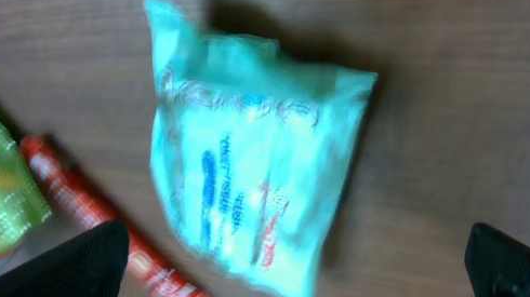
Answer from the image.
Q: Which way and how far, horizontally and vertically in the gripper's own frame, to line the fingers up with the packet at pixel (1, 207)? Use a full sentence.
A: The alignment correction needed for the packet at pixel (1, 207) in the end effector's frame is 17.0 centimeters left and 6.2 centimeters down.
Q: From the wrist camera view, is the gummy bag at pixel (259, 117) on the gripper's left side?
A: Yes
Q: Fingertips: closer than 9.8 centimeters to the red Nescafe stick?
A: No
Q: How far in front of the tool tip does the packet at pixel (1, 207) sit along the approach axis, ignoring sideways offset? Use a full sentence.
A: Along the tool axis, the packet at pixel (1, 207) sits beyond the tool tip by 8.4 centimeters.
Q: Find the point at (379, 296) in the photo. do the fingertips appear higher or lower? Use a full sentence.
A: The fingertips are higher in the photo.
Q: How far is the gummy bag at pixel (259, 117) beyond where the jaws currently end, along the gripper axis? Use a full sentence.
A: For the fingertips to be even with the gummy bag at pixel (259, 117), the arm must advance 2.5 centimeters.
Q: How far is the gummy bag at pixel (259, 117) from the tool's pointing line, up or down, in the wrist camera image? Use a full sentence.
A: In the eye-in-hand camera, the up/down gap between the gripper's aim and the gummy bag at pixel (259, 117) is 2.5 centimeters up.
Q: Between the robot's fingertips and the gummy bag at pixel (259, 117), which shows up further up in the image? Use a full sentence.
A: The gummy bag at pixel (259, 117) is further up in the image.
